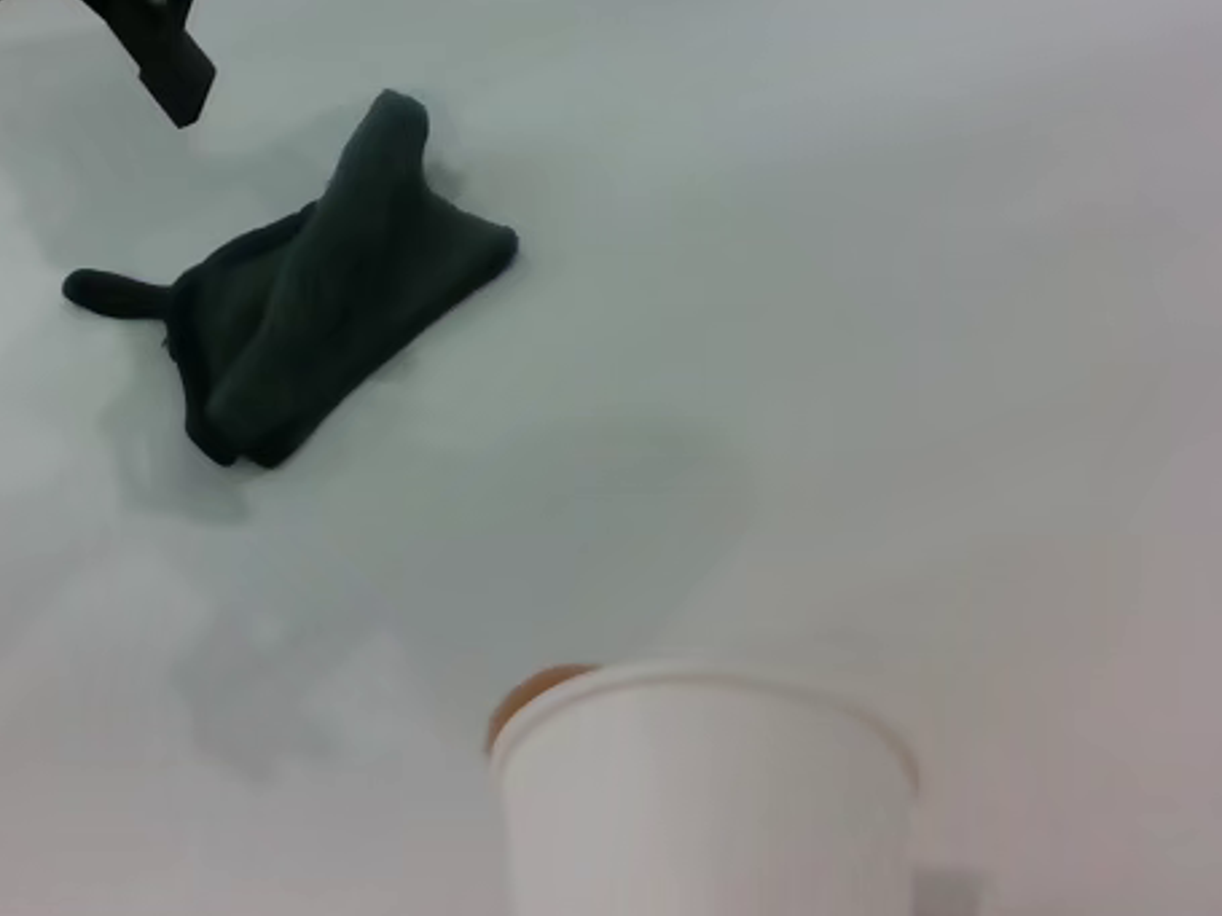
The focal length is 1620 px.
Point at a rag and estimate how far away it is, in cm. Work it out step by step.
Position in the image: (320, 291)
Opposite edges: (178, 367), (422, 156)
Span in pixels = sqrt((422 - 178)^2 + (367 - 156)^2) = 323 px
True span: about 9.7 cm
Depth = focal length * true span / span in pixels = 1620 * 9.7 / 323 = 48.7 cm
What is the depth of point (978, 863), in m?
0.310
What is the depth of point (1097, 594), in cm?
35.1
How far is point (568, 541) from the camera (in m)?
0.394
